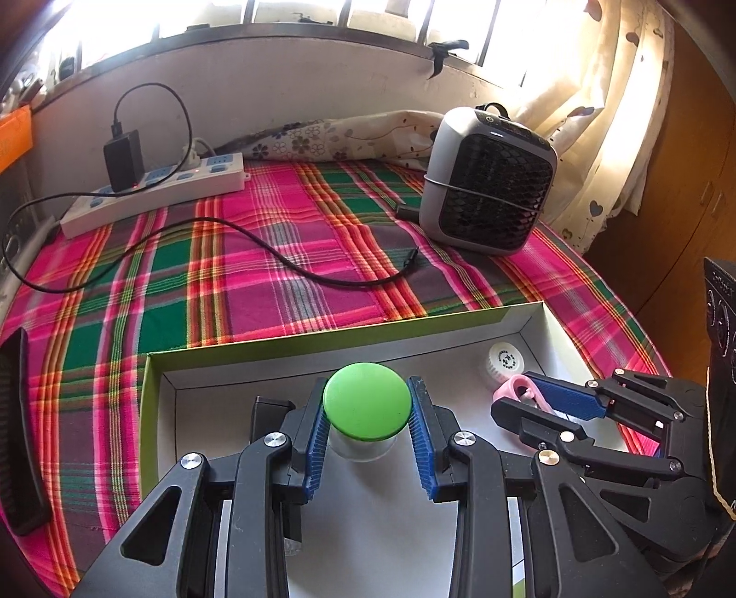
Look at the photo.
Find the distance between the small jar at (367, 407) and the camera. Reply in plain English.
The small jar at (367, 407) sits about 0.098 m away.
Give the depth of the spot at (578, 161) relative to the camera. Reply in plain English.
It's roughly 0.476 m from the lens.
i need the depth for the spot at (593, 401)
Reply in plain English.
I'd estimate 0.111 m.
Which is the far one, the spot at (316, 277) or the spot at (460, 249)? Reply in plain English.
That's the spot at (460, 249).
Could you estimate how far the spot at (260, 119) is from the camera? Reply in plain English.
0.320 m or so.
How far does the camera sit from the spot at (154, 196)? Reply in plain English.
0.226 m.
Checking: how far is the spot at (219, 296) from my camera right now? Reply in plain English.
I'd estimate 0.172 m.
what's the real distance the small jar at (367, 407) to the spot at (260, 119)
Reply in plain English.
Roughly 0.414 m.
